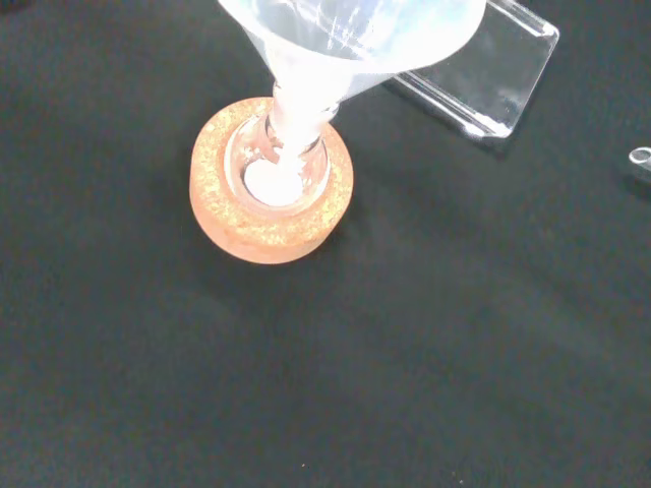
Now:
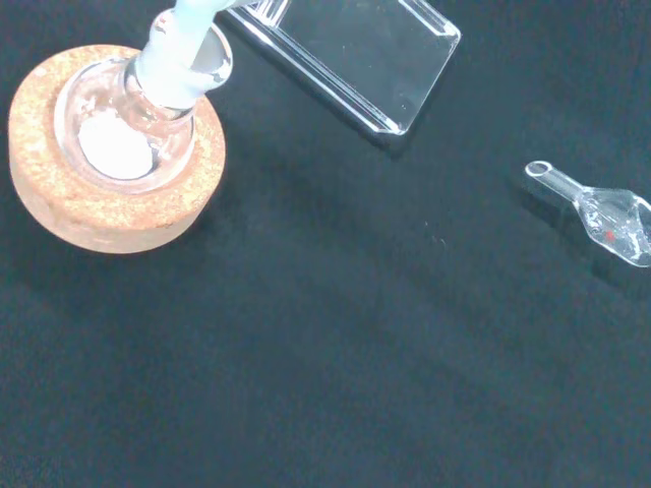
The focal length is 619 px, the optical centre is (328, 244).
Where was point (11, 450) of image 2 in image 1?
[211, 417]
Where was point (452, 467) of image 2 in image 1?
[563, 432]
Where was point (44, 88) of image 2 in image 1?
[214, 141]
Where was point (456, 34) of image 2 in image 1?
[554, 33]
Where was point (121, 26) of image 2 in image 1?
[261, 74]
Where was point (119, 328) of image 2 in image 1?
[280, 323]
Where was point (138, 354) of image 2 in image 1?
[295, 342]
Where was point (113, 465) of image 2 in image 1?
[284, 428]
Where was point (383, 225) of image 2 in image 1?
[492, 221]
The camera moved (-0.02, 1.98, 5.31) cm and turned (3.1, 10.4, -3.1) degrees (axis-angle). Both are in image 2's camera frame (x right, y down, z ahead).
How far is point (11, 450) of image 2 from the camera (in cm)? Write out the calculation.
Match in image 1: (211, 417)
Lens distortion: small
With the camera's turn undone = (211, 417) rotated by (-3.1, -10.4, 3.1) degrees = (75, 454)
Parallax in x = 75 - 11 = 64 px
Pixels from centre = 75 - 328 = -253 px
Depth = (focal length * move right - pixels from centre * move ahead) / parallax = (619 * (-0.02) - (-253) * 5.31) / 64 = (-12.38 - (-1343.43)) / 64 = 1331.05 / 64 = 20.8 cm
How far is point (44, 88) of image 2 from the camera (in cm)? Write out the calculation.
Match in image 1: (214, 141)
Lens distortion: small
With the camera's turn undone = (214, 141) rotated by (-3.1, -10.4, 3.1) degrees = (99, 161)
Parallax in y = 161 - 88 = 73 px
Pixels from centre = 161 - 244 = -83 px
Depth = (focal length * move down - pixels from centre * move ahead) / parallax = (619 * 1.98 - (-83) * 5.31) / 73 = (1225.62 - (-440.73)) / 73 = 1666.35 / 73 = 22.8 cm
